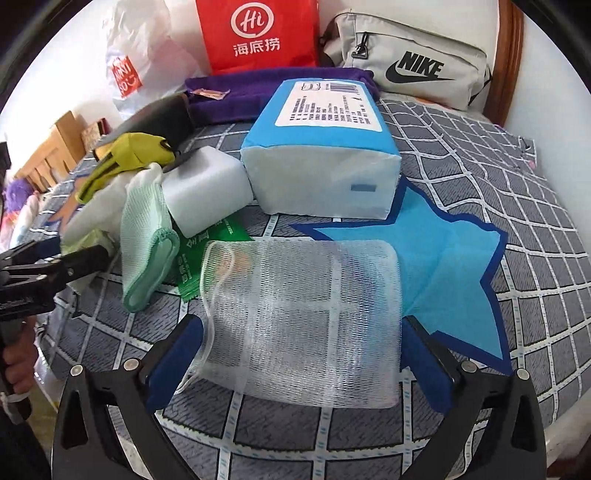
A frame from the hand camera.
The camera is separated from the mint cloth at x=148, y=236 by 103 mm.
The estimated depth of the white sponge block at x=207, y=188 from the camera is 114 mm.
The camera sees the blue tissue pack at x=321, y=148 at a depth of 109 mm.
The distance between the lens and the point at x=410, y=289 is 114 mm.
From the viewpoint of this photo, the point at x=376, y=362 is 95 mm away.
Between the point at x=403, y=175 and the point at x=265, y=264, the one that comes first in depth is the point at x=265, y=264.
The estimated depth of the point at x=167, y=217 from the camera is 105 mm.
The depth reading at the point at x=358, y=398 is 86 mm.
